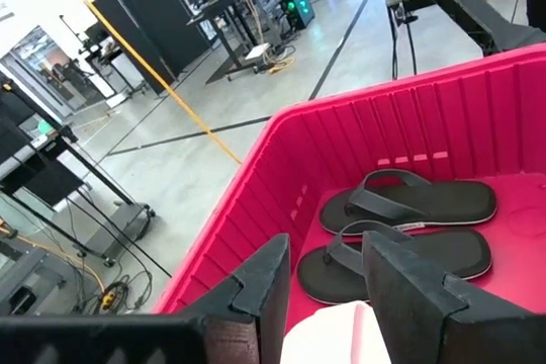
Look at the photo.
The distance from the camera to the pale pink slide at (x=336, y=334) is 41 centimetres.
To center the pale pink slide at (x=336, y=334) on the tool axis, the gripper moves 4 centimetres to the right and 26 centimetres down.
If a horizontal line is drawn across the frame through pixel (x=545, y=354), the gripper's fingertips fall above it.
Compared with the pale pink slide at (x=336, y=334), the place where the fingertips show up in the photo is higher.
